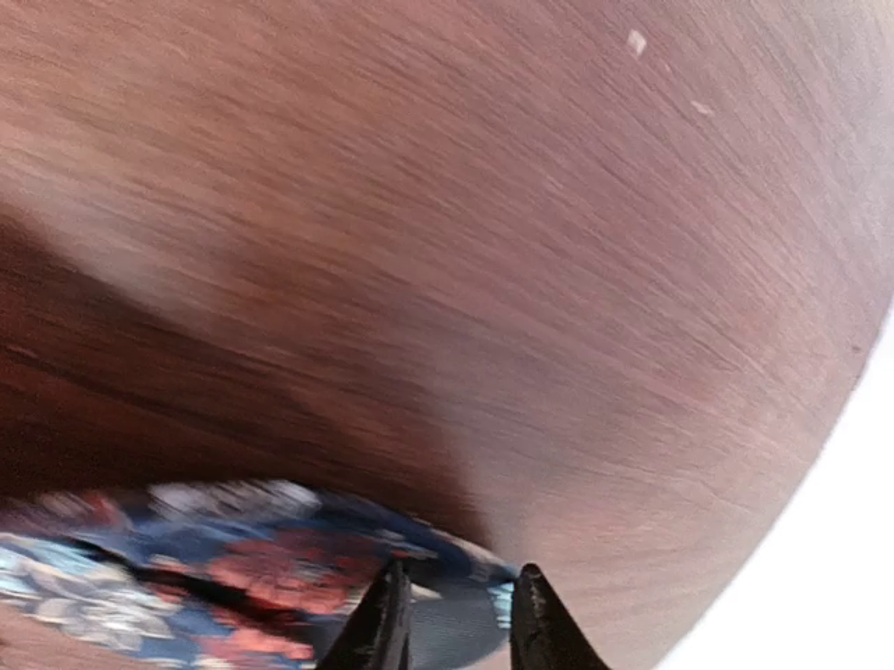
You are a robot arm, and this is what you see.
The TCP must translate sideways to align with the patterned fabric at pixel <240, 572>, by 4 centimetres to the left.
